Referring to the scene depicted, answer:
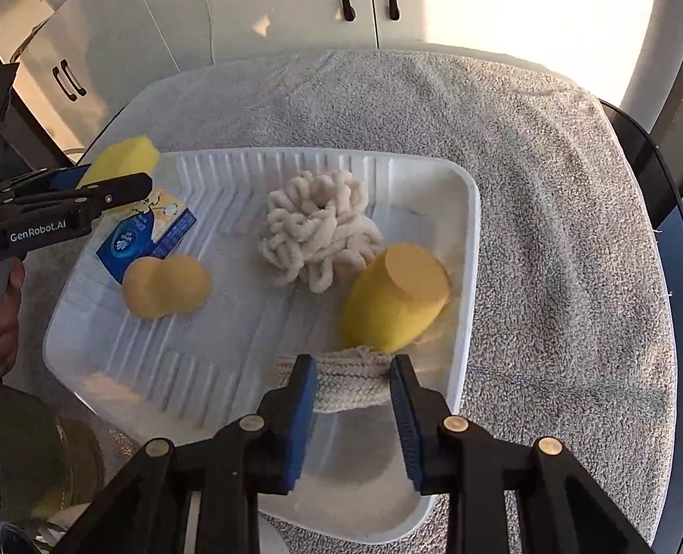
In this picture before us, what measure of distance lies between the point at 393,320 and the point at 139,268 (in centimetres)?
14.6

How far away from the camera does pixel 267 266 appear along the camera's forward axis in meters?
0.190

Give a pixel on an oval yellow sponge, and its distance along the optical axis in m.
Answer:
(394, 299), 0.128 m

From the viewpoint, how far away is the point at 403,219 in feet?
0.624

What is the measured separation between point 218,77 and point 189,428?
412mm

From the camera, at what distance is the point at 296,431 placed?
0.078 m

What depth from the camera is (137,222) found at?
0.640ft

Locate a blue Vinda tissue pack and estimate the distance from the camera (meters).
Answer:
(146,234), 0.189 meters

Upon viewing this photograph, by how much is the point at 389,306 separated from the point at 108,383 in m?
0.192

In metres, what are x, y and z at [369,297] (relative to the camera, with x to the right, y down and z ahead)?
(0.012, 0.009, 0.133)

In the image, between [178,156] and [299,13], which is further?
[299,13]

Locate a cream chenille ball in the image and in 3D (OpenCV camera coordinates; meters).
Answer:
(316, 232), at (-0.012, -0.021, 0.148)

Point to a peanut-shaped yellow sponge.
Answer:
(167, 286)

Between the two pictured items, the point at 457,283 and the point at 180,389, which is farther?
the point at 180,389

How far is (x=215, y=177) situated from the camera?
22.1cm

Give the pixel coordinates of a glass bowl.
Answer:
(37,464)

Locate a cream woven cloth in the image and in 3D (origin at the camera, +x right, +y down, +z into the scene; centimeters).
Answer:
(350, 383), at (0.3, 4.3, 12.6)

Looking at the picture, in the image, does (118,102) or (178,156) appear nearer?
(178,156)

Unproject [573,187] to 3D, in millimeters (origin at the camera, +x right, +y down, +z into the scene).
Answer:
(170, -67, 184)

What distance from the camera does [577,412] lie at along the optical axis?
0.122 metres

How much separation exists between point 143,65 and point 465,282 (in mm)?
701

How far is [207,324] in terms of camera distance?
17.9 centimetres

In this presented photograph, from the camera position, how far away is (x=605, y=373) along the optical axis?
127 millimetres
